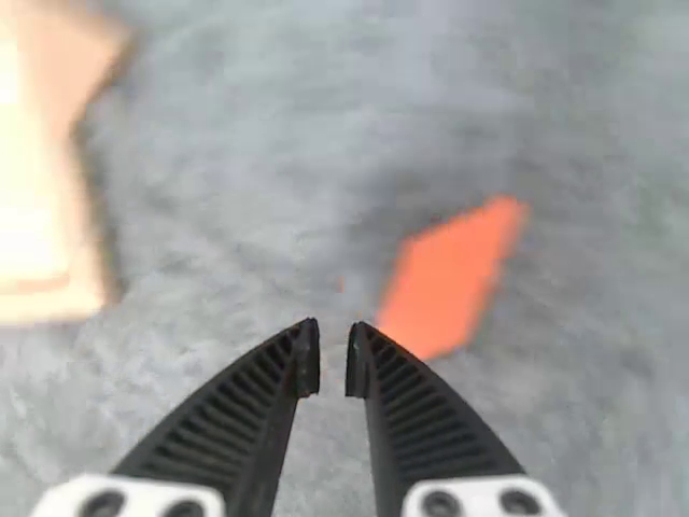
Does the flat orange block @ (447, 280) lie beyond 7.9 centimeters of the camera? Yes
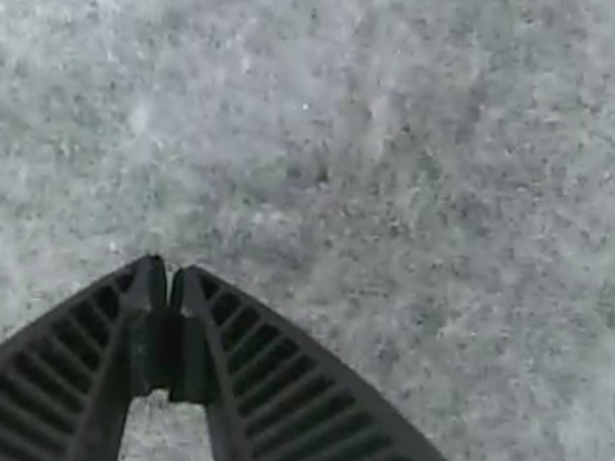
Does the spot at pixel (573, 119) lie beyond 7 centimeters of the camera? Yes
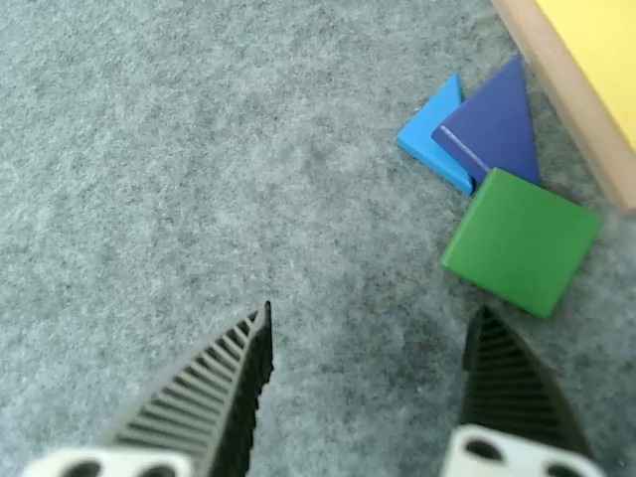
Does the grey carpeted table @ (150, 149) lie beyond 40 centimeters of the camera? No
